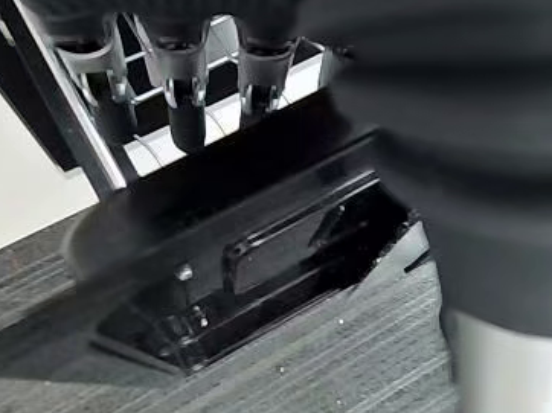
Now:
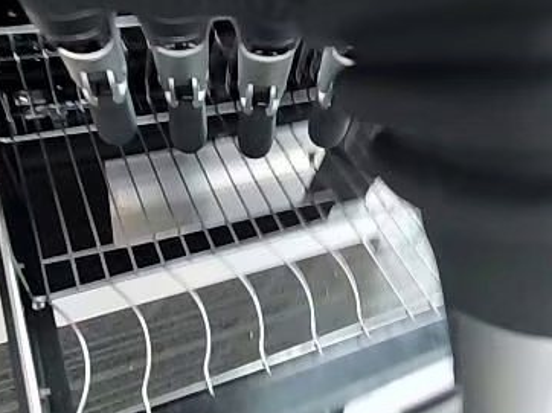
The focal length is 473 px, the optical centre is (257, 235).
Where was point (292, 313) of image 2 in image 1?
hidden
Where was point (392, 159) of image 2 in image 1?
on the gripper
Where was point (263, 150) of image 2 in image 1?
moved
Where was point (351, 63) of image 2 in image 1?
on the gripper
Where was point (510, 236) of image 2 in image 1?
on the gripper
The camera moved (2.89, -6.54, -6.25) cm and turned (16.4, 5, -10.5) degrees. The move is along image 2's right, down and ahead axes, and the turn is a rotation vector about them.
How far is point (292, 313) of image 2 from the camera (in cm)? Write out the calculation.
Match in image 1: hidden, so can't triangulate
Depth by eye ~ 83.7 cm
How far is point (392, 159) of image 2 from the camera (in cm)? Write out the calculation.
Match in image 1: it moves with the camera, so can't triangulate
Depth by eye ~ 6.9 cm
